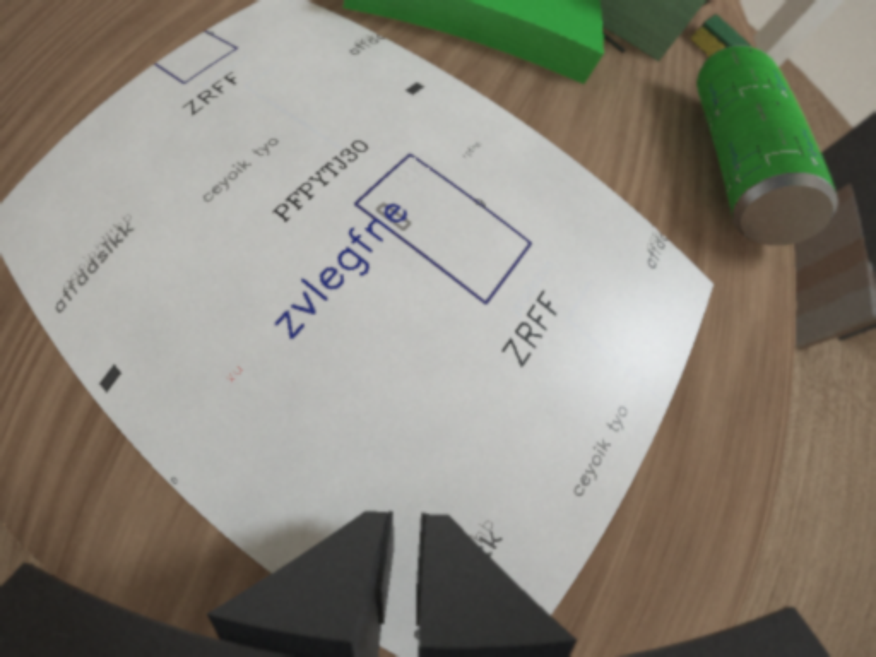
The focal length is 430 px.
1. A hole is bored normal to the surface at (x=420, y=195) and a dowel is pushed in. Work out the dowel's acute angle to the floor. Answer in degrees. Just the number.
90
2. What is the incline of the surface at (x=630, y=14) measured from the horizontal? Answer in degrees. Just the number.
90
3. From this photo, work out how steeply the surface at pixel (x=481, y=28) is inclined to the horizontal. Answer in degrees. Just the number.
90
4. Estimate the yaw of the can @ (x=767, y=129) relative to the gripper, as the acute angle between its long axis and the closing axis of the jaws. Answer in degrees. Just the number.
82
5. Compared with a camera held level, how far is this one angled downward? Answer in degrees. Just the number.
70
